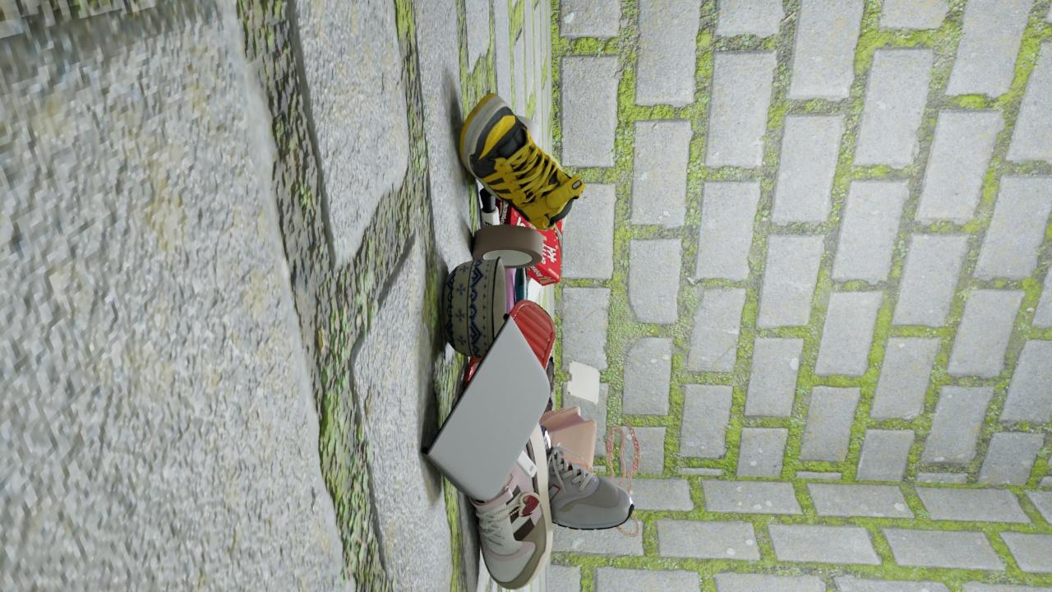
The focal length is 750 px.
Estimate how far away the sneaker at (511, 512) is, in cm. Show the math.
Opposite edges: (537, 426), (508, 588)
Real size parallel to the image plane: about 22.5 cm
Size in the image = sqrt((537 - 508)^2 + (588 - 426)^2) = 165 px
Depth = focal length * real size / size in the image = 750 * 22.5 / 165 = 102.3 cm
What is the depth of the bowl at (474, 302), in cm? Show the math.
Opposite edges: (472, 260), (480, 358)
Real size parallel to the image plane: about 10.8 cm
Size in the image = sqrt((480 - 472)^2 + (358 - 260)^2) = 98 px
Depth = focal length * real size / size in the image = 750 * 10.8 / 98 = 82.7 cm
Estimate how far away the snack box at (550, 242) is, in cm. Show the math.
Opposite edges: (499, 199), (542, 285)
Real size parallel to the image plane: about 16.1 cm
Size in the image = sqrt((542 - 499)^2 + (285 - 199)^2) = 96 px
Depth = focal length * real size / size in the image = 750 * 16.1 / 96 = 125.8 cm
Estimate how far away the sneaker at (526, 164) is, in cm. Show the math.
Opposite edges: (467, 117), (566, 216)
Real size parallel to the image plane: about 17.3 cm
Size in the image = sqrt((566 - 467)^2 + (216 - 117)^2) = 140 px
Depth = focal length * real size / size in the image = 750 * 17.3 / 140 = 92.7 cm
